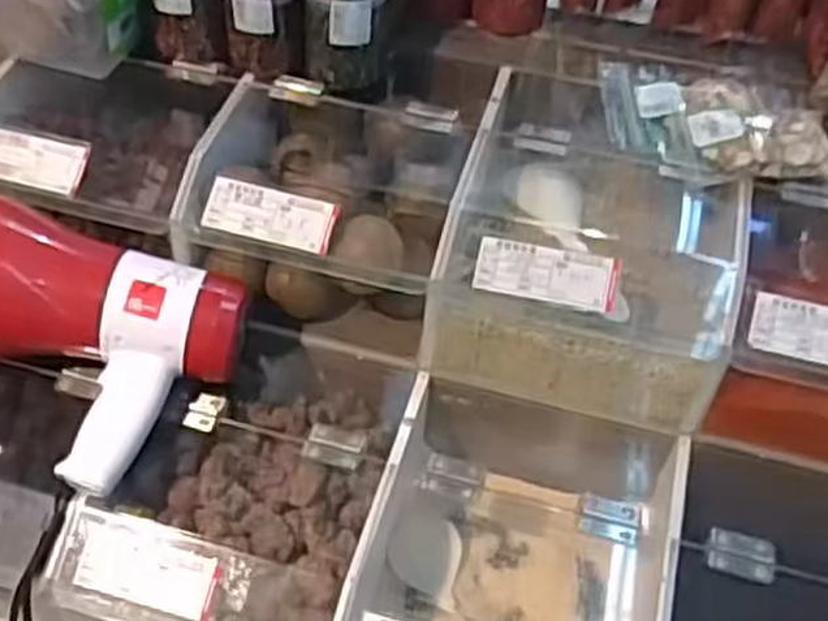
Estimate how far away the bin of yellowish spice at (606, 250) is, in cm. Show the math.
Endpoints: (593, 80), (515, 398)
Actual size ~ 25.1 cm
Size in pixels = sqrt((593 - 515)**2 + (398 - 80)**2) = 327 px
Focal length ~ 990 px
Distance = focal length * actual size / size in pixels = 990 * 25.1 / 327 = 76.0 cm
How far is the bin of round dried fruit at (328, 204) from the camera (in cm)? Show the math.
Endpoints: (169, 222), (447, 222)
Actual size ~ 22.0 cm
Size in pixels = 447 - 169 = 278 px
Distance = focal length * actual size / size in pixels = 990 * 22.0 / 278 = 78.3 cm
